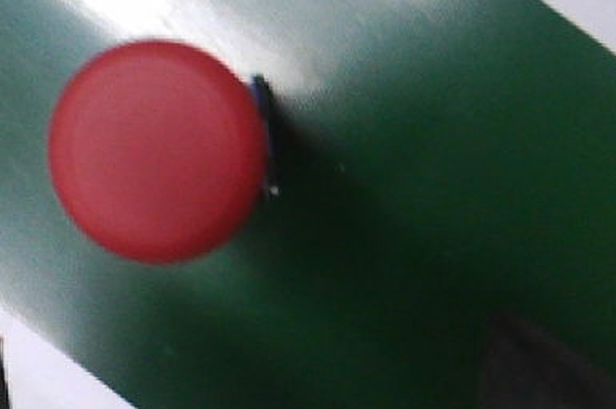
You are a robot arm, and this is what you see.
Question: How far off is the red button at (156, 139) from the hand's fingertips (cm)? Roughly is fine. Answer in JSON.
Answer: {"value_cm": 4}

